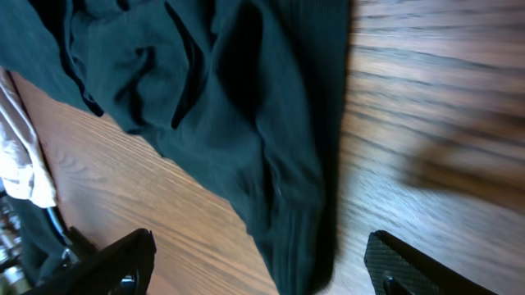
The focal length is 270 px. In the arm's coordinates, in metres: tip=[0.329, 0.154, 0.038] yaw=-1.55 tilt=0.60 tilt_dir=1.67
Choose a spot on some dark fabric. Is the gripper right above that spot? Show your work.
Dark fabric: pixel (116, 61)
Spot straight below the gripper: (316, 179)
Gap right in the image ≈ -0.095 m
Gap up in the image ≈ 0.052 m
Image right, in the arm's axes = (cos(yaw), sin(yaw)) = (cos(-1.55), sin(-1.55)) = (0.021, -1.000)
Image up, in the arm's axes = (-sin(yaw), cos(yaw)) = (1.000, 0.021)
Move = gap right × image right + gap up × image up = -0.095 × (0.021, -1.000) + 0.052 × (1.000, 0.021) = (0.050, 0.096) m
Target = tip + move = (0.329, 0.154) + (0.050, 0.096) = (0.379, 0.250) m
Distance to move = √(0.050² + 0.096²) = 0.108 m
Lined up (within 0.02 m)? 0.108 ≥ 0.02, so no
